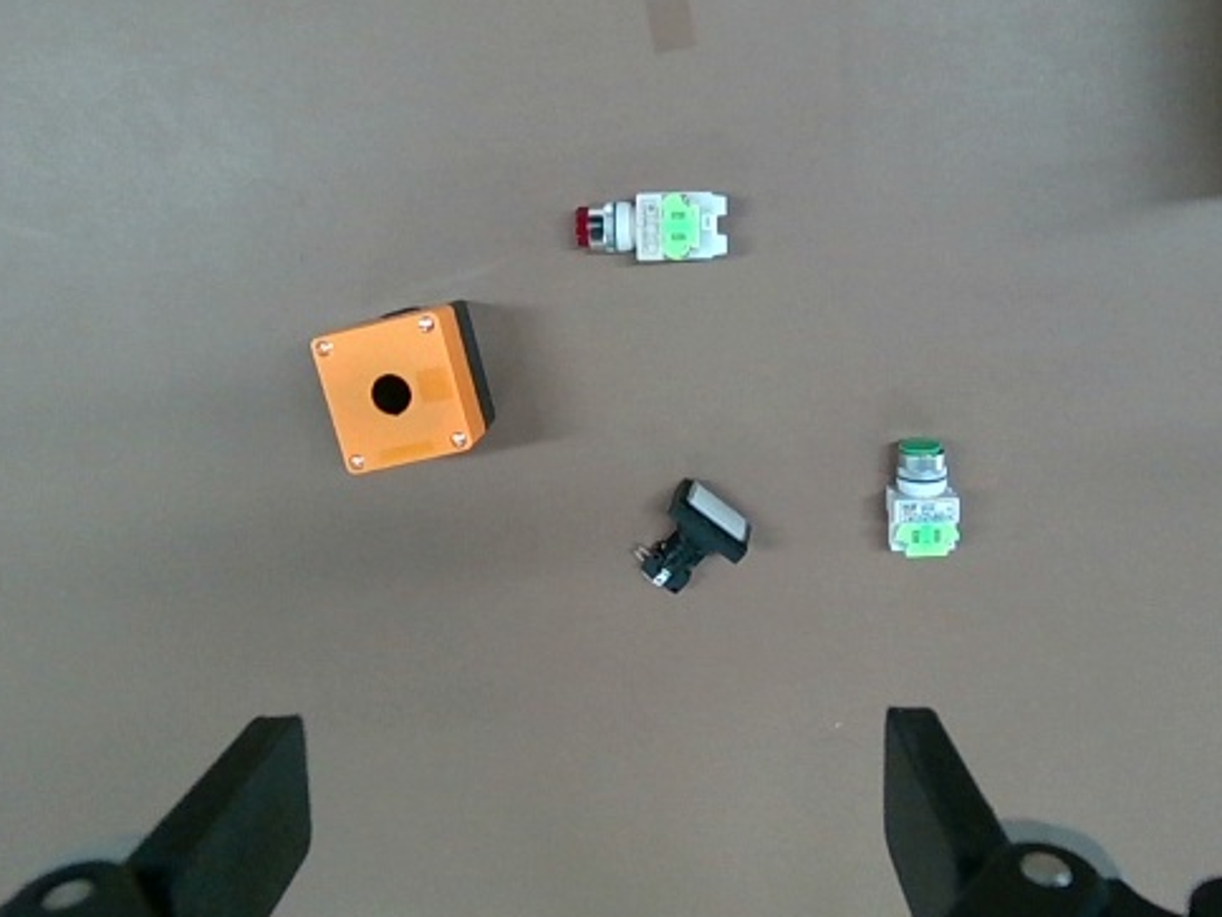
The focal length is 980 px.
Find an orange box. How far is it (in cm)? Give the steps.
Position in the image: (400, 375)
Endpoints: (386, 318), (423, 458)
Span in the image = √((423 − 386)² + (458 − 318)²) = 145 px
True span ≈ 7.6 cm
Depth = focal length × true span / span in the image = 980 × 7.6 / 145 = 51.4 cm
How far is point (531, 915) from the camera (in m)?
0.640
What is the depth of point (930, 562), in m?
0.588
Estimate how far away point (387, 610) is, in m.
0.606
